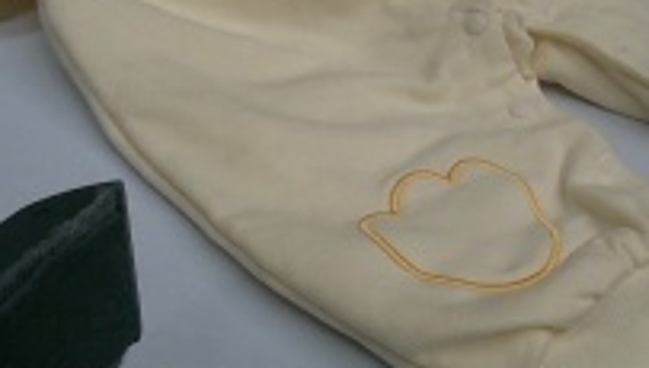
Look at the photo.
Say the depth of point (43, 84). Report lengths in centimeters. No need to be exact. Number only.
26
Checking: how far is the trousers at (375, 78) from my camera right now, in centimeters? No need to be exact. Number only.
26
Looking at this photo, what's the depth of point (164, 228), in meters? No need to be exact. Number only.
0.22
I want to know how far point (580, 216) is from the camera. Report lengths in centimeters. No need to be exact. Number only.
21
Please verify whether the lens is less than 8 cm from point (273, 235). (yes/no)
No
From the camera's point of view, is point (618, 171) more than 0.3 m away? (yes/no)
No
